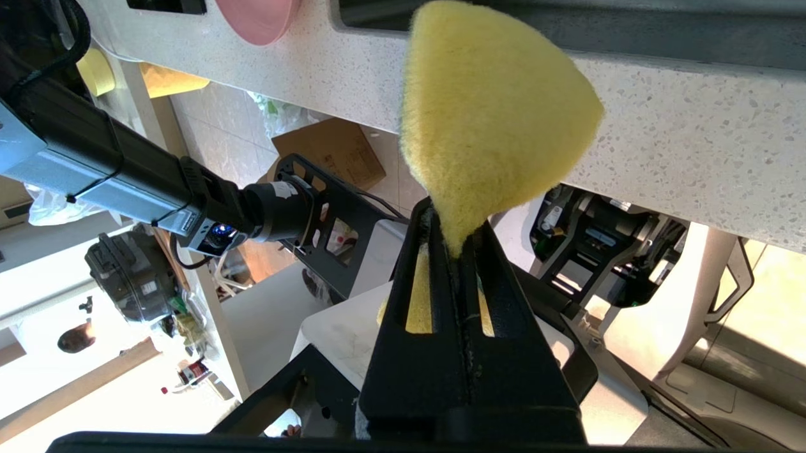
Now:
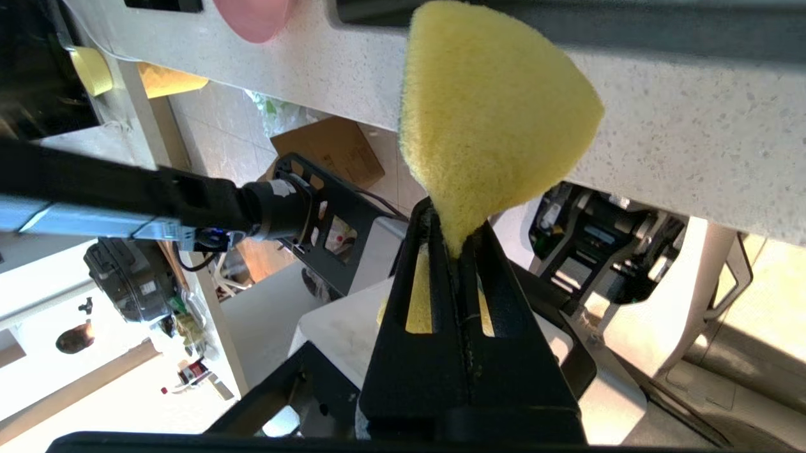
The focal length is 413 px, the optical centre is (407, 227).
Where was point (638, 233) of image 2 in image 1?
[639, 235]
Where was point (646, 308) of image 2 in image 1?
[646, 311]
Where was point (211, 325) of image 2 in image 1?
[211, 325]
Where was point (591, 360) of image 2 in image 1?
[592, 364]
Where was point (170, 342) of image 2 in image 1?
[171, 342]
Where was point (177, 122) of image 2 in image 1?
[179, 122]
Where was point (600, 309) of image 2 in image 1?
[601, 311]
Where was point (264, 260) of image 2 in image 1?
[265, 260]
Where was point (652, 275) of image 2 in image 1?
[653, 278]
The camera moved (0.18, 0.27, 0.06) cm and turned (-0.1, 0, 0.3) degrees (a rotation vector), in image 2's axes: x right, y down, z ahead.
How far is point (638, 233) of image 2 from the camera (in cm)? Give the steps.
In image 1: (639, 235)
Lens distortion: small
With the camera's turn undone = (639, 235) rotated by (0.1, 0, -0.3) degrees = (639, 233)
Shift in x = 639 - 638 = 1 px, too small to triangulate
Depth ~ 97.4 cm
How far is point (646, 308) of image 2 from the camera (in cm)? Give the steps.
In image 1: (646, 311)
Lens distortion: small
With the camera's turn undone = (646, 311) rotated by (0.1, 0, -0.3) degrees = (646, 309)
Shift in y = 309 - 308 = 1 px, too small to triangulate
Depth ~ 97.8 cm
